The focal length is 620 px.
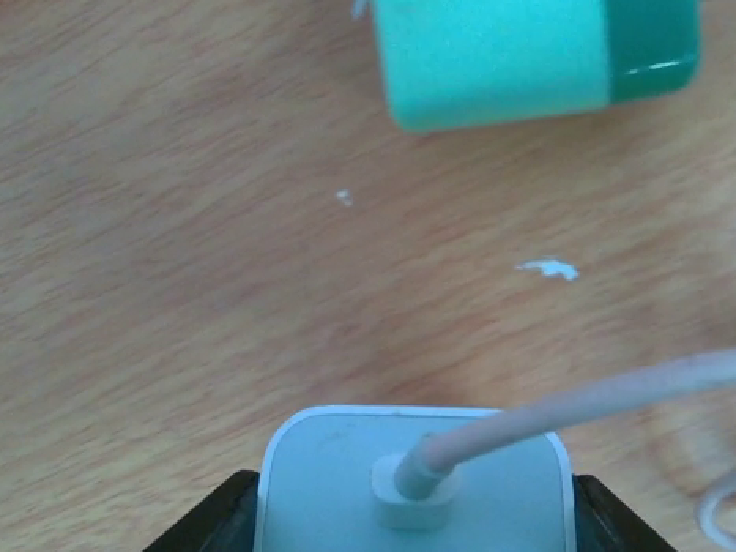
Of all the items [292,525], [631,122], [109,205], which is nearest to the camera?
[292,525]

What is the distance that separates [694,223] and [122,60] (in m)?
0.114

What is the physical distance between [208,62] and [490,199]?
60mm

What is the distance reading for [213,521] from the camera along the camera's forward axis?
0.075 metres

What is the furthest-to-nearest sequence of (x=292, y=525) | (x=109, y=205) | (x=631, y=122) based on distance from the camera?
(x=109, y=205) > (x=631, y=122) > (x=292, y=525)

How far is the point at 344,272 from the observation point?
0.125m

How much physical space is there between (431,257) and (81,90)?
0.077 m

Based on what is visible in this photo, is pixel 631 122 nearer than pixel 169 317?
Yes

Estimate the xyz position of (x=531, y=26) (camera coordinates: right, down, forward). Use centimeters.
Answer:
(2.2, -3.4, 8.3)

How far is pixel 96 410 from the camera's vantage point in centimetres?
14.2

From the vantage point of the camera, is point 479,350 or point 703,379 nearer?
point 703,379

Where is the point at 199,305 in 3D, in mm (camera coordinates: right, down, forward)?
(-35, 6, 132)

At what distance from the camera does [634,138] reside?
10.9cm

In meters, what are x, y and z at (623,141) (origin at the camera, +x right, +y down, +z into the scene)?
(0.047, -0.025, 0.109)

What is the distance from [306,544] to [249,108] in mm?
80

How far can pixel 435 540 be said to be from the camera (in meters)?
0.078

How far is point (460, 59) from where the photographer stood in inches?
3.43

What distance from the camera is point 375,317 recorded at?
0.125 metres

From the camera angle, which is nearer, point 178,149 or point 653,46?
point 653,46

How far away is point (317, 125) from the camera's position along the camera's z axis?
11.9cm

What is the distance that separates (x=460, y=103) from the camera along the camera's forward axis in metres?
0.090

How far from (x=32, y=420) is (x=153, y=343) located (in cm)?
3.8
